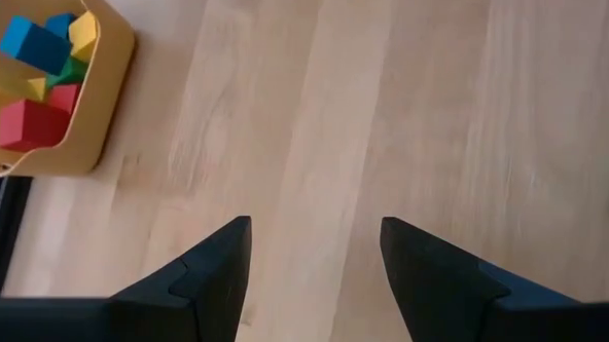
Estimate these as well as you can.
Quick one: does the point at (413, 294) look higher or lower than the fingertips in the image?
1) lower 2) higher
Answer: 1) lower
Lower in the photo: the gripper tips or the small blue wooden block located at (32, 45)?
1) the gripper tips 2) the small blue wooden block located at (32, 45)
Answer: 1) the gripper tips
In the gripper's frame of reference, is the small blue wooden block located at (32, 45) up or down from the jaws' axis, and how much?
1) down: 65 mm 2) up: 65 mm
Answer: 2) up: 65 mm
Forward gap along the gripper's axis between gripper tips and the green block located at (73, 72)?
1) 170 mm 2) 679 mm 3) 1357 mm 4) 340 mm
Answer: 1) 170 mm
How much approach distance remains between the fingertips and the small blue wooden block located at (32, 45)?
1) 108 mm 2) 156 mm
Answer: 2) 156 mm
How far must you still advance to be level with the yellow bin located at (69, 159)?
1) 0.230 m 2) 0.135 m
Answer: 2) 0.135 m
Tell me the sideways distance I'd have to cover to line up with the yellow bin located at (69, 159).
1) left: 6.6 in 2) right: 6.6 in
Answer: 1) left: 6.6 in
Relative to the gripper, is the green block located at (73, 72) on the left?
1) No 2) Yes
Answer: 2) Yes
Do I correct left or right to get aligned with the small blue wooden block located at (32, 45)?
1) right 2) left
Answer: 2) left
